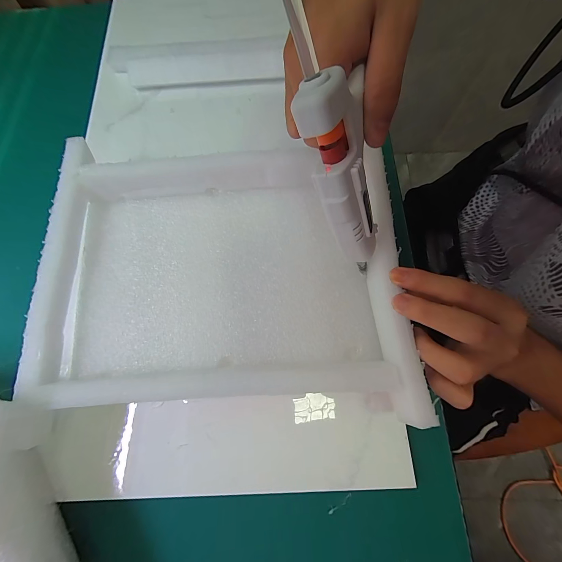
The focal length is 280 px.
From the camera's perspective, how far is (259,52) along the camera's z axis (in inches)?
12.37

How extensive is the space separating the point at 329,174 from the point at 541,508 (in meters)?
1.23

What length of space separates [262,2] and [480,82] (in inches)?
36.70

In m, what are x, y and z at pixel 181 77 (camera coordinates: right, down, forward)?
(-0.117, -0.237, 0.321)

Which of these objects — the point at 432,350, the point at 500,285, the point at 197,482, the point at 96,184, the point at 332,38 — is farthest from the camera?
the point at 500,285

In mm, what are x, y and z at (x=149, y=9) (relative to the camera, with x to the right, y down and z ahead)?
(-186, -382, 388)

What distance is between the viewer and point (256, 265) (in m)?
0.23

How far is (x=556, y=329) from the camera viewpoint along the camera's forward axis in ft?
0.85

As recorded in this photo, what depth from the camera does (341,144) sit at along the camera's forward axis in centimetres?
14.9

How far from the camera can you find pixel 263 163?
0.23m

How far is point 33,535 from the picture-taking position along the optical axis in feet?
0.56

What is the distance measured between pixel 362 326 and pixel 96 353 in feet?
0.67

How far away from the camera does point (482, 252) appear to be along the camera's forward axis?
13.93 inches

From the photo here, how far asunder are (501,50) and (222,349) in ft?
3.96

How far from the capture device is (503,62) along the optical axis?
88.9cm

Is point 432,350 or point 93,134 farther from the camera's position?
point 93,134

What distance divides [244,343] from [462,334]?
14.2 centimetres

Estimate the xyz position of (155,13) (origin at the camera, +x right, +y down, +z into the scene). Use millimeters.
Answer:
(-176, -372, 385)

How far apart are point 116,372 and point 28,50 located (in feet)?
1.72

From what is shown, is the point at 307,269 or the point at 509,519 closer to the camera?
the point at 307,269

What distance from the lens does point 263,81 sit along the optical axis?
12.84 inches

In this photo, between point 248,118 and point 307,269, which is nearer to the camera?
point 307,269

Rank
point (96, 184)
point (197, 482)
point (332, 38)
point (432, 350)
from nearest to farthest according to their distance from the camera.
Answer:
1. point (332, 38)
2. point (432, 350)
3. point (197, 482)
4. point (96, 184)
